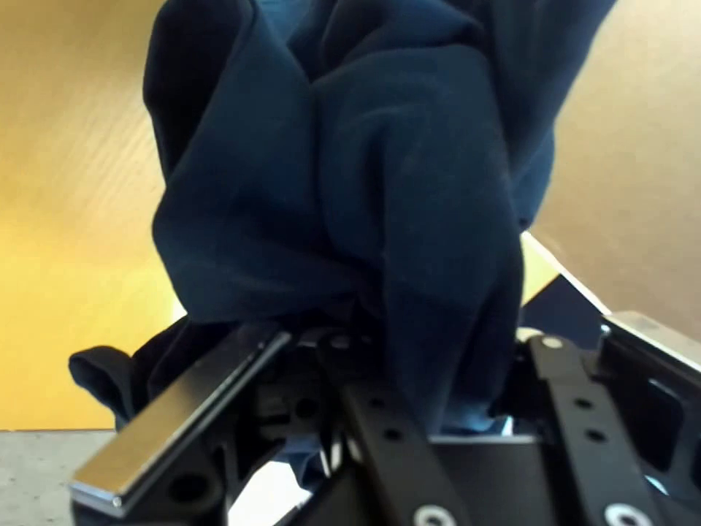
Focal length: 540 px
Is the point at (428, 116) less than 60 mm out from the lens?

No.

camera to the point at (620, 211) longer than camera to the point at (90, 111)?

Yes.

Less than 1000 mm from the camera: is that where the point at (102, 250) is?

Yes.

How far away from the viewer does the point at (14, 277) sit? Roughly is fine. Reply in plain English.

The camera depth at the point at (14, 277) is 365 mm.

